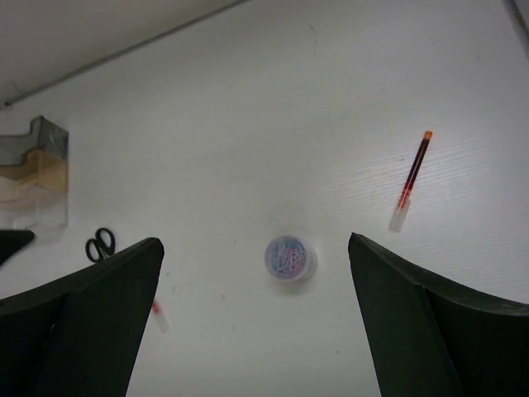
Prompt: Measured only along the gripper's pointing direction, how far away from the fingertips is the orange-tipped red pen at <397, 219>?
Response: around 174 mm

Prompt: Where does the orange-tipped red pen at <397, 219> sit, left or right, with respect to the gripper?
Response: right

